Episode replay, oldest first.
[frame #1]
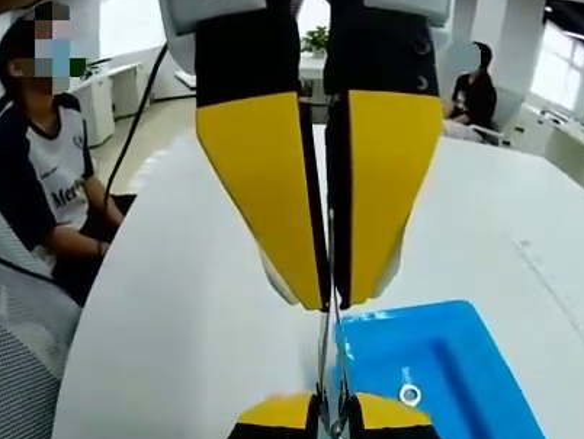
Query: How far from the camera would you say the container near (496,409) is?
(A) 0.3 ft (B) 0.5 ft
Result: (B) 0.5 ft
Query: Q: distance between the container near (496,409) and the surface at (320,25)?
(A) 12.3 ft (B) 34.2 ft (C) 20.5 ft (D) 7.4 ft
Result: (A) 12.3 ft
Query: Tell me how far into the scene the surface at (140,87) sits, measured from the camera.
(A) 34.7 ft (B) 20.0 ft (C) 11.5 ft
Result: (C) 11.5 ft
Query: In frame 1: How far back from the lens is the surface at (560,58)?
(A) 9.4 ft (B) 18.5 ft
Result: (A) 9.4 ft
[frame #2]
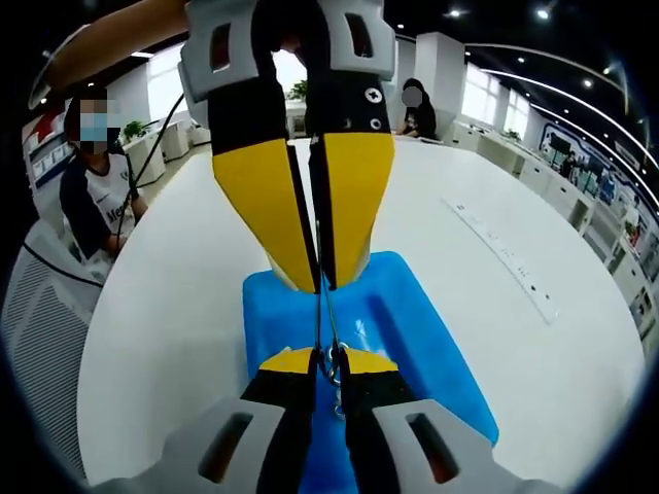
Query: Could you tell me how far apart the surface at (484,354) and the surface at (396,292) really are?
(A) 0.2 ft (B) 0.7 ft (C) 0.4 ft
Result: (C) 0.4 ft
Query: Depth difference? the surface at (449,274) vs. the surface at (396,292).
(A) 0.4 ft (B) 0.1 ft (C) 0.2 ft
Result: (C) 0.2 ft
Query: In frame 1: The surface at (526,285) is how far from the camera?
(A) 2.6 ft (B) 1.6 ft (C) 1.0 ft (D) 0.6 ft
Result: (C) 1.0 ft
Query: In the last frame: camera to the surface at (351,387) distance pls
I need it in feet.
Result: 0.2 ft
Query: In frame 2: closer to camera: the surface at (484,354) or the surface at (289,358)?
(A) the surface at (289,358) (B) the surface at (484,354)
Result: (A) the surface at (289,358)
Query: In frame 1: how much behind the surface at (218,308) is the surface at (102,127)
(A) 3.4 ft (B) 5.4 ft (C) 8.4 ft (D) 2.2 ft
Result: (C) 8.4 ft
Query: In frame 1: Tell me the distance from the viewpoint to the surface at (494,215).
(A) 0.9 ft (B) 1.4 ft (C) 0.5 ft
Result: (B) 1.4 ft
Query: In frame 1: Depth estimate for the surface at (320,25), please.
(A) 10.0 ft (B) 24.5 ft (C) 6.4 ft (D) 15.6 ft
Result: (A) 10.0 ft
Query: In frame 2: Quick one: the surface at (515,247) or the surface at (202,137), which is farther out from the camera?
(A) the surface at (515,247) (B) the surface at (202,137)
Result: (B) the surface at (202,137)
